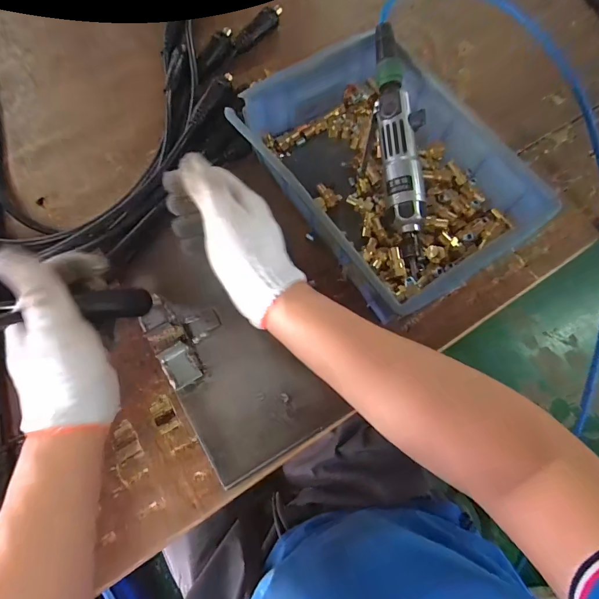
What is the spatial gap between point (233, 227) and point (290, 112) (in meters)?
0.25

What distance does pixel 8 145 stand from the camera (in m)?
0.48

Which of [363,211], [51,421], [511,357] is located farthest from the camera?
[511,357]

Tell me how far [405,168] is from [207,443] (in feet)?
1.11

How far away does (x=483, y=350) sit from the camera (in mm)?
1313

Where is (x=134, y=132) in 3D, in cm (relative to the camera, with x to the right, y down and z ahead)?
(-21.9, -22.2, 48.5)

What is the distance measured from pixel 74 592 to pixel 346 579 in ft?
0.68

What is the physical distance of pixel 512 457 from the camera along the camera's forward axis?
258mm

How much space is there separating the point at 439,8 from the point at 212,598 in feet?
2.87

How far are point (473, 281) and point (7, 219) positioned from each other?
0.56 metres

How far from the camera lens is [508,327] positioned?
1.25m

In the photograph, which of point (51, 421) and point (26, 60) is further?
point (26, 60)

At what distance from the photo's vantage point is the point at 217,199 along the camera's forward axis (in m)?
0.28

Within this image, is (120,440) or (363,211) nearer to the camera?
(120,440)

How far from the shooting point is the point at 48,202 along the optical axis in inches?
17.75

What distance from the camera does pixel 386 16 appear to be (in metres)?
0.42

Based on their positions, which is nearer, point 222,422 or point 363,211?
point 222,422

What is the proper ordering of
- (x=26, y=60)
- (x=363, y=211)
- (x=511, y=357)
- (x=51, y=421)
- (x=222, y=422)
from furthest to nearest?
1. (x=511, y=357)
2. (x=26, y=60)
3. (x=363, y=211)
4. (x=222, y=422)
5. (x=51, y=421)

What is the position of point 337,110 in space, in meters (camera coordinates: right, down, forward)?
(0.049, -0.242, 0.469)

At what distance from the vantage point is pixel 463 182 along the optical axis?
1.352ft

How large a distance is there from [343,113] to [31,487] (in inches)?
19.20

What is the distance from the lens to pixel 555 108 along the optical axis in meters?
0.50

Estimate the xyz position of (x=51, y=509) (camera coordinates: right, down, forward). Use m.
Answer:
(-0.174, 0.147, 0.256)
